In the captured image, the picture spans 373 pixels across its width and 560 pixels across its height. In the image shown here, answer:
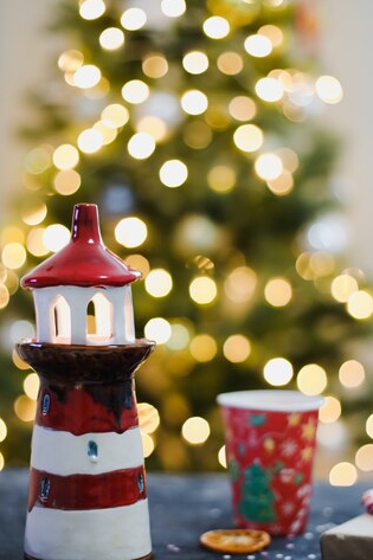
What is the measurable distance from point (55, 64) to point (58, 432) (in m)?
1.76

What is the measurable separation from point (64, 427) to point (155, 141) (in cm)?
153

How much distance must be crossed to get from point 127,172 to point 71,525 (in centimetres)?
154

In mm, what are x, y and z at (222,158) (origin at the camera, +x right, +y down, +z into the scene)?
(85, -292, 2198)

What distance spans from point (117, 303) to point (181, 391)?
1441 mm

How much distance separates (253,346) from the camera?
2.11m

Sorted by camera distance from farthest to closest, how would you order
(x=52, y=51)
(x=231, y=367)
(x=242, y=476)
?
(x=52, y=51)
(x=231, y=367)
(x=242, y=476)

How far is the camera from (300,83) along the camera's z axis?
7.30 feet

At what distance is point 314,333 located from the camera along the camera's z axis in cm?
217

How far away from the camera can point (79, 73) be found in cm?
216

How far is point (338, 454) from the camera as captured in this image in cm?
266

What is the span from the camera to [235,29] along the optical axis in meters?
2.19

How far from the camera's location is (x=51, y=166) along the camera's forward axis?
7.23 feet

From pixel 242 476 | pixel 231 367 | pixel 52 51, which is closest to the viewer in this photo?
pixel 242 476

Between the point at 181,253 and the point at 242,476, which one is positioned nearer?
the point at 242,476

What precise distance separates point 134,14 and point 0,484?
1.43m

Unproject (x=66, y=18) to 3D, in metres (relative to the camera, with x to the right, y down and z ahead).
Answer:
(-0.29, -0.64, 2.25)

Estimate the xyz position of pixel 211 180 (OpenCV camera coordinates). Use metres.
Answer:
(0.06, -0.23, 2.16)

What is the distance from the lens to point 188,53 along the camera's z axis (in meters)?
2.16

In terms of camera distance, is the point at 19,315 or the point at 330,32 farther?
the point at 330,32

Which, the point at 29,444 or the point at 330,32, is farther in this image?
the point at 330,32

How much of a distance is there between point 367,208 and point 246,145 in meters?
0.82

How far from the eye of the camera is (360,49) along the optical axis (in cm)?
286
